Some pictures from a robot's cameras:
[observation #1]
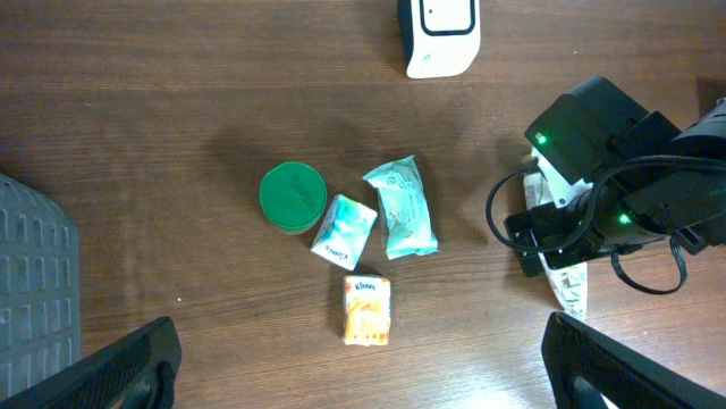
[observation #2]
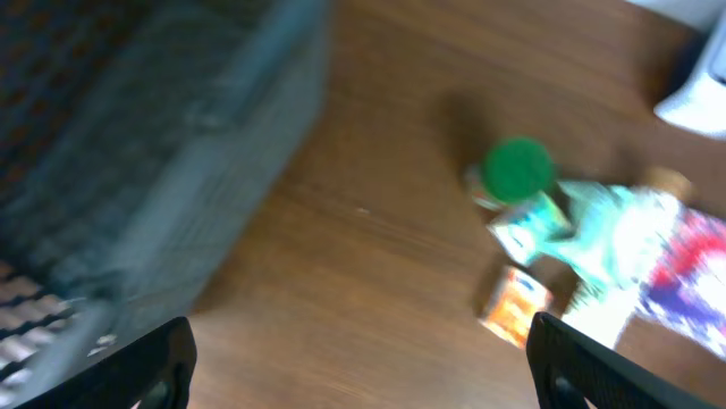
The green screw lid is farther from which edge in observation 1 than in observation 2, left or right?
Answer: right
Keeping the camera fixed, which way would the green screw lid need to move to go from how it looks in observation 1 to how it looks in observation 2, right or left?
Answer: right
